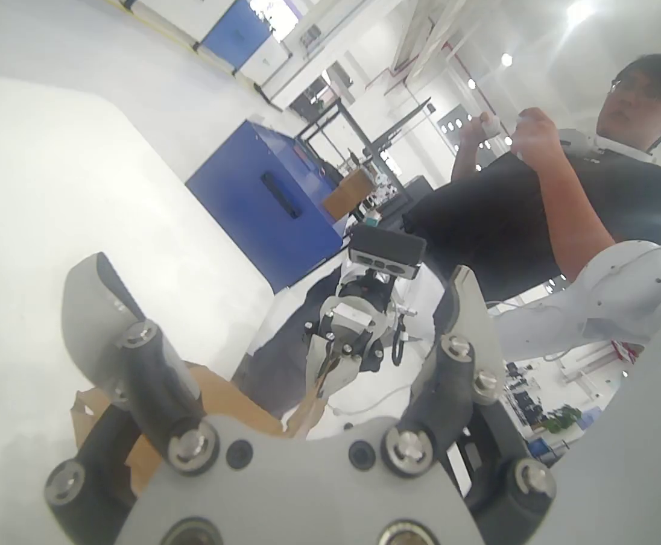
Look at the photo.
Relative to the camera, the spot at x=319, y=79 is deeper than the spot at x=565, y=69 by 145 centimeters.
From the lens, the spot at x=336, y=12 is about 500 centimeters away.
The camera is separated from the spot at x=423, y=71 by 666 centimeters.
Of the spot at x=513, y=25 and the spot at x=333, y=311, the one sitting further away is the spot at x=513, y=25.
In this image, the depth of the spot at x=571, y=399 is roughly 506 centimeters.
